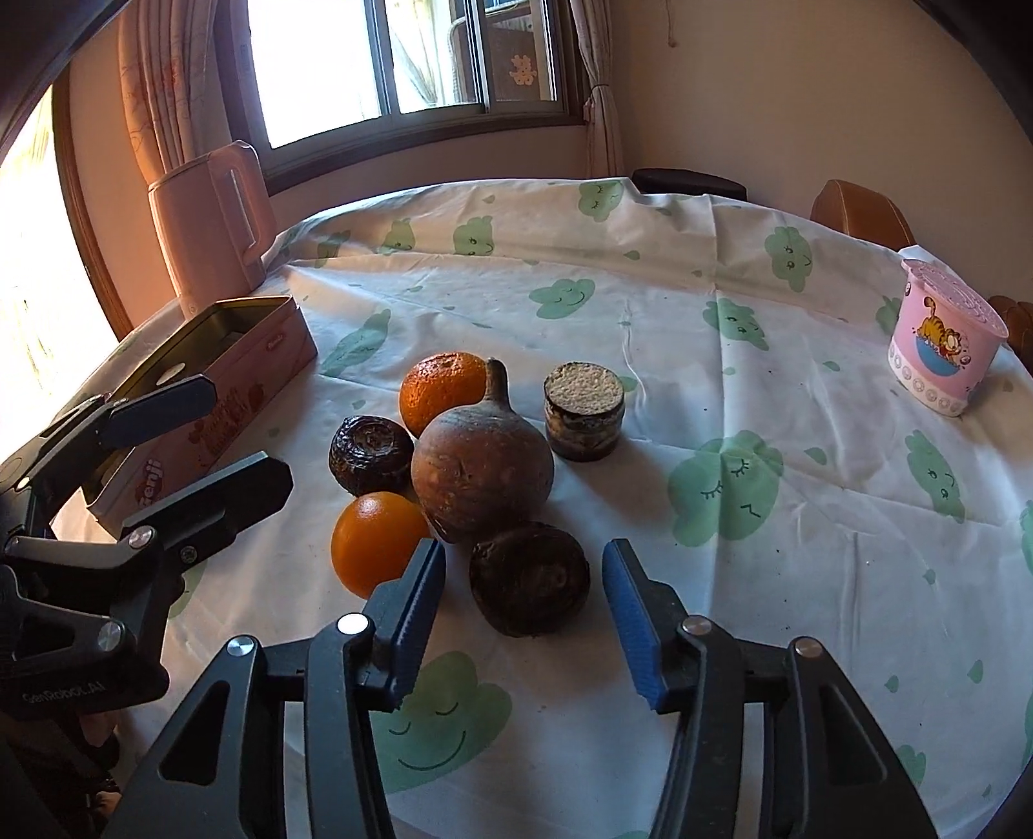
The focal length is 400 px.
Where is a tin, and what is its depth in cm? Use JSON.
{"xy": [254, 368], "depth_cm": 20.6}
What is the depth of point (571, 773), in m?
0.09
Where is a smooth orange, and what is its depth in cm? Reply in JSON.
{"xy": [373, 541], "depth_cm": 11.6}
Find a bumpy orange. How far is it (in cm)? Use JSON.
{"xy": [443, 389], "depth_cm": 16.0}
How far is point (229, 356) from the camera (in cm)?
18.7
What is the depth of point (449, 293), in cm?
29.2
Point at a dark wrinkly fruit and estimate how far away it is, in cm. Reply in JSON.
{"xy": [528, 578], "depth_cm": 11.1}
